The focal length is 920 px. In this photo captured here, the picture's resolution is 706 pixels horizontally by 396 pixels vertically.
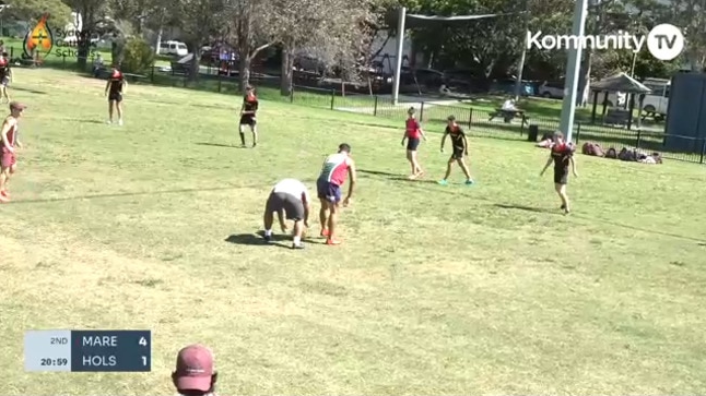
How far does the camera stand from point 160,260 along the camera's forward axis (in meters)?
11.1

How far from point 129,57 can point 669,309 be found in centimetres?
4361

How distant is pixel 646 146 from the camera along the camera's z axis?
36.0m

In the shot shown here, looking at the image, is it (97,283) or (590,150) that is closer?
(97,283)

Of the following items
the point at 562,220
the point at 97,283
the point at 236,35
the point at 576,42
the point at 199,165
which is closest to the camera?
the point at 97,283

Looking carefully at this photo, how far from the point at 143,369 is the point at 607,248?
36.6 ft

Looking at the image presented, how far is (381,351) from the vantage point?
8.14 m

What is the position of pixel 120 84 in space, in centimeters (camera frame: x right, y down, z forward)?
(-616, -301, 2447)

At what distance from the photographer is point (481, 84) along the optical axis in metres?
73.0

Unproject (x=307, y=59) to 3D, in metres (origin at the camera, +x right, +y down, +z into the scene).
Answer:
(-2.83, -8.67, 57.69)

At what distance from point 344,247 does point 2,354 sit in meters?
5.95

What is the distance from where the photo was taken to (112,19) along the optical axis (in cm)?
6362

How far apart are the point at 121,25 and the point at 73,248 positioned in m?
54.7

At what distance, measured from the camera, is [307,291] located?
10.1 meters

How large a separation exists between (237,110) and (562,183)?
19725mm

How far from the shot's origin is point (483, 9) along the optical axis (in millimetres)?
70693

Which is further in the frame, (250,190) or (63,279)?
(250,190)

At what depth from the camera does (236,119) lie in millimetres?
31076

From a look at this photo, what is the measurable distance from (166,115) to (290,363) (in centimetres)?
2353

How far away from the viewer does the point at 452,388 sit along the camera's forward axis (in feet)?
24.0

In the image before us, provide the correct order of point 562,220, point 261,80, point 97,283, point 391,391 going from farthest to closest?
point 261,80, point 562,220, point 97,283, point 391,391

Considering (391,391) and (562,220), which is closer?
(391,391)

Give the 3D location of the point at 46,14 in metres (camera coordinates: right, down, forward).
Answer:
(-20.25, -12.13, 60.96)
